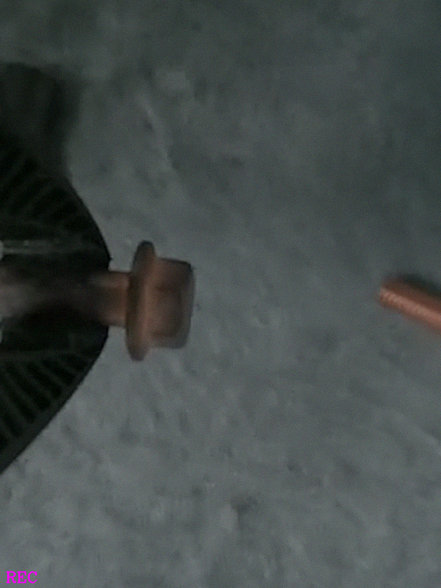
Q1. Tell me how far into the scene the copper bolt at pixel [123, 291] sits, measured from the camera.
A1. 0.117 meters

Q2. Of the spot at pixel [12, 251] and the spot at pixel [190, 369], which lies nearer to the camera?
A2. the spot at pixel [12, 251]

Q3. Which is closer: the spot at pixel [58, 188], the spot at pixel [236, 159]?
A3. the spot at pixel [58, 188]

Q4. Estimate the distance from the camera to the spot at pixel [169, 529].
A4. 0.196 meters

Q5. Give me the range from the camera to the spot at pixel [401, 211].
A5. 0.193 meters

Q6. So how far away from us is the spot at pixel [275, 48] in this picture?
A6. 0.199 meters

